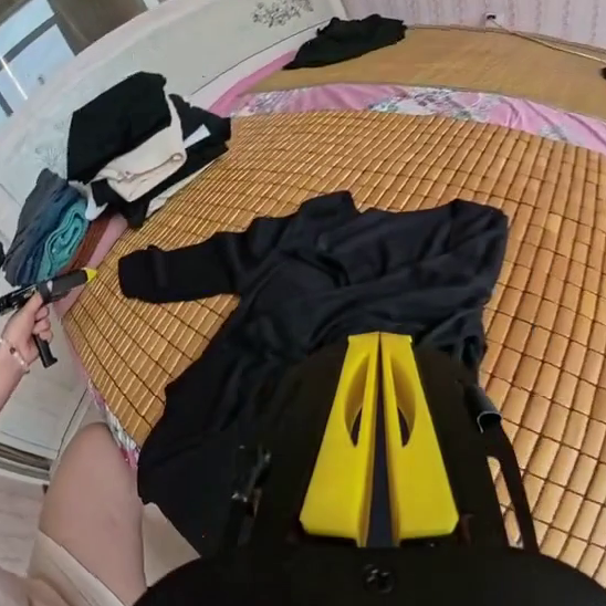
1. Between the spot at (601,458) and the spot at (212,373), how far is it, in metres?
0.471 metres
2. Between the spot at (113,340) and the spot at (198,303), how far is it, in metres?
0.231 metres
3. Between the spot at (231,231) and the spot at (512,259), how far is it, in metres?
0.477 metres
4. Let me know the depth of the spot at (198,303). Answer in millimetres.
511 millimetres
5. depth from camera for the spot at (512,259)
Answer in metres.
0.333 metres
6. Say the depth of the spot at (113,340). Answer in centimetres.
57.7 centimetres
